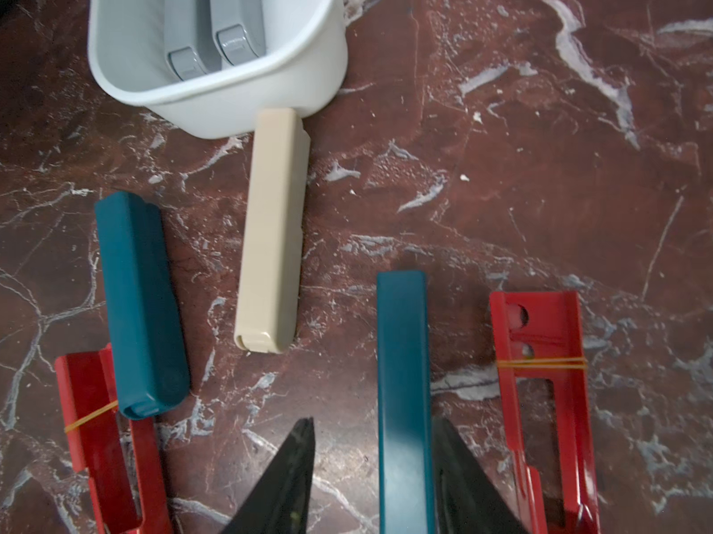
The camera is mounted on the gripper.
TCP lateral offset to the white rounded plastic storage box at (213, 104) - Left by 3.9 in
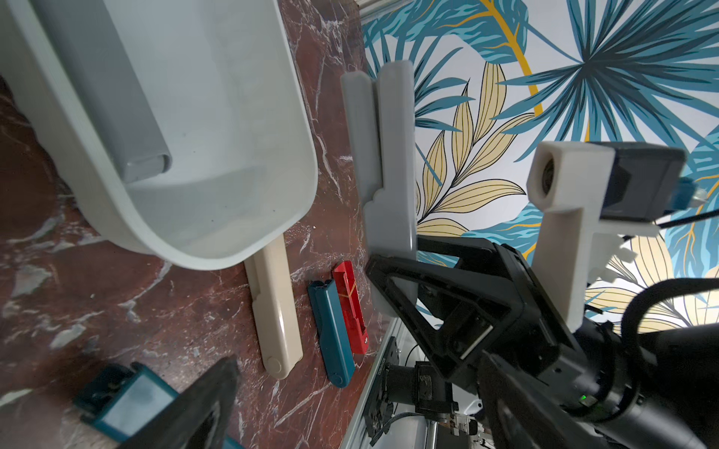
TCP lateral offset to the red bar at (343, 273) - Left by 0.8 in
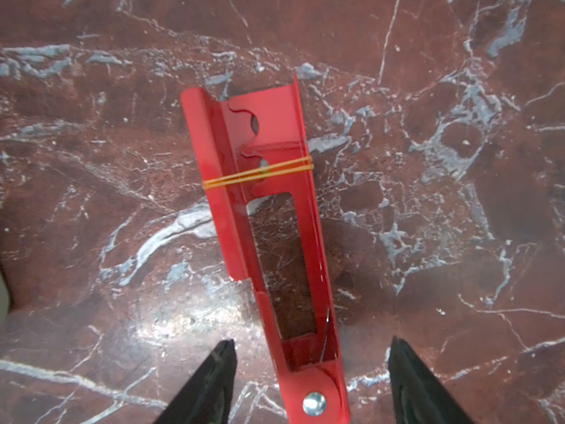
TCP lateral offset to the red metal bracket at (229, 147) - Left by 1.5 in
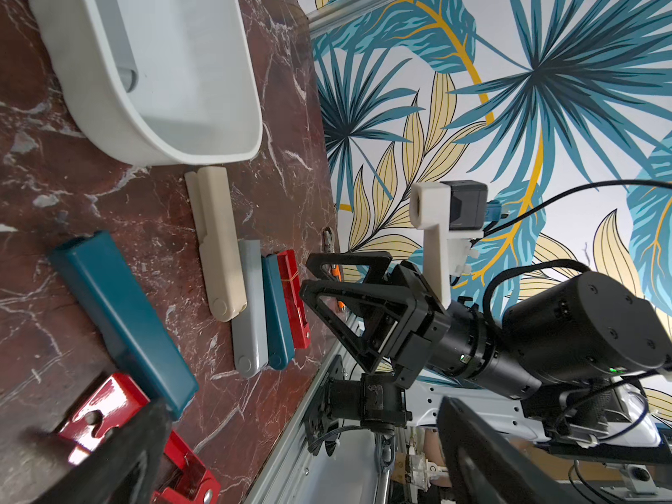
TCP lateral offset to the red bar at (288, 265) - Left by 0.8 in
